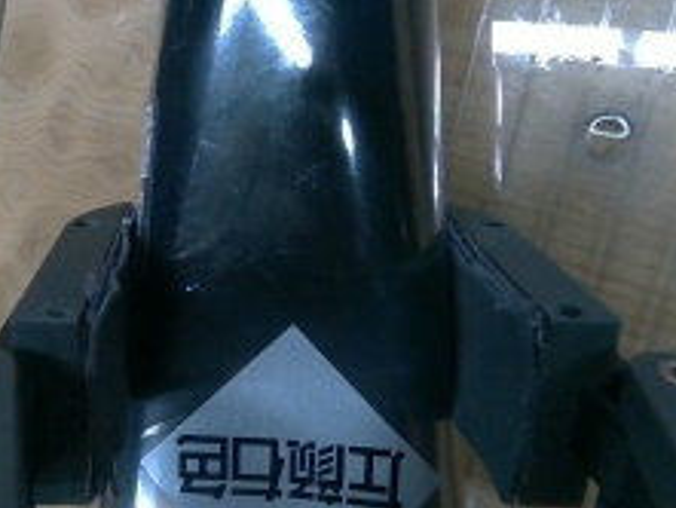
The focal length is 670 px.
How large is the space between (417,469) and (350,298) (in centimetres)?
2.3

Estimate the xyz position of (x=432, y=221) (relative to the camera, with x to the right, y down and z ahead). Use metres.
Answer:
(0.012, -0.004, 0.092)

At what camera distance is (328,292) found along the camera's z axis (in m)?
0.085

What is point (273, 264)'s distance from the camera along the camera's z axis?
85mm

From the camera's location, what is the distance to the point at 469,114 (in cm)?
13.7

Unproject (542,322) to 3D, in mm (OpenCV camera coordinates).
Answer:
(22, 7, 78)

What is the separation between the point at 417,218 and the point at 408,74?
1.9 centimetres

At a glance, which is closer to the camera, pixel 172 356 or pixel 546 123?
pixel 172 356

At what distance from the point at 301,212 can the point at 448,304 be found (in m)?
0.024

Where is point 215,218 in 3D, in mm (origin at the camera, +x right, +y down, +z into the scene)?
(-16, -5, 85)

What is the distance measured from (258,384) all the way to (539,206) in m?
0.075

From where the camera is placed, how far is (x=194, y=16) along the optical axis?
0.277ft

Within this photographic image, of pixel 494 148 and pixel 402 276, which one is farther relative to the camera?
pixel 494 148

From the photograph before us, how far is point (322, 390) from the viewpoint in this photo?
0.277ft

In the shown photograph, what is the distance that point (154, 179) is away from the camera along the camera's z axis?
0.087 metres

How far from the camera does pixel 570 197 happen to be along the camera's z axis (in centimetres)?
13.3

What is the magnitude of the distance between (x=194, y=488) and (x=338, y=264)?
0.109 ft

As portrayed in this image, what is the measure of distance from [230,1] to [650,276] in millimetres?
92

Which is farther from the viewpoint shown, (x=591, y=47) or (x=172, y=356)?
(x=591, y=47)

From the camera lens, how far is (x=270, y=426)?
0.083m

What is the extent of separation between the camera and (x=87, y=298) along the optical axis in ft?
0.237
